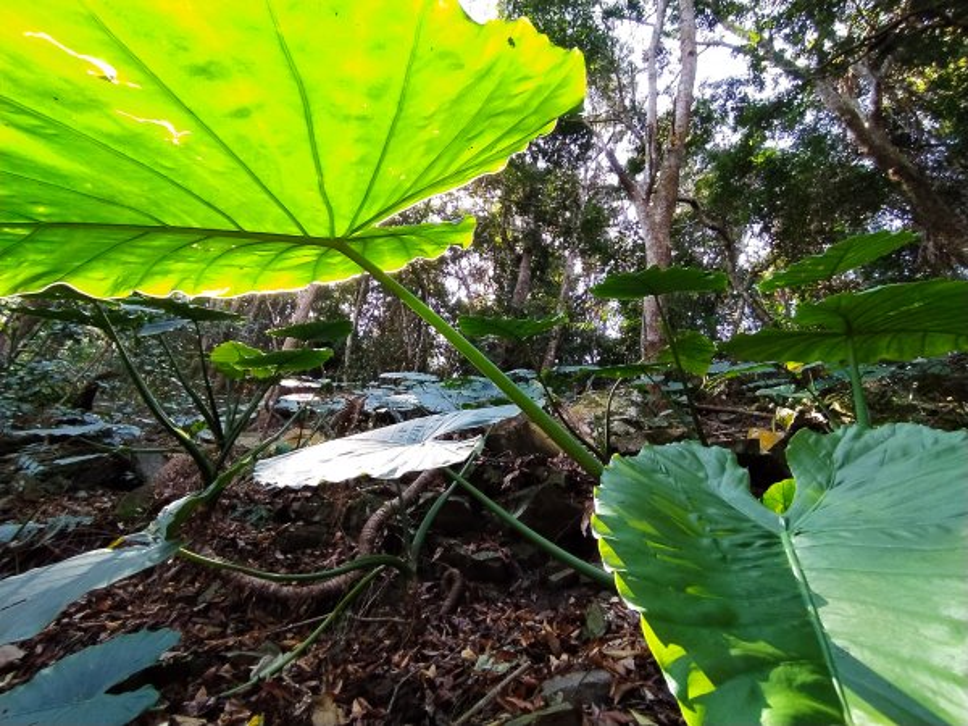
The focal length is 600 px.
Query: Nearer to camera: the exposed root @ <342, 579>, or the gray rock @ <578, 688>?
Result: the gray rock
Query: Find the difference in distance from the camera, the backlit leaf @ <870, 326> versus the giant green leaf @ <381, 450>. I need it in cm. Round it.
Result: 21 cm
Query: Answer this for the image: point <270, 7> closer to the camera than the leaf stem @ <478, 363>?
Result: yes
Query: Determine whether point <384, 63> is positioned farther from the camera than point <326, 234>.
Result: no
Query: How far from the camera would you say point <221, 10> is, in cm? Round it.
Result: 60 cm
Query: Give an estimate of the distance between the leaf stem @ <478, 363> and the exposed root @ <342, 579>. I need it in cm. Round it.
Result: 80 cm
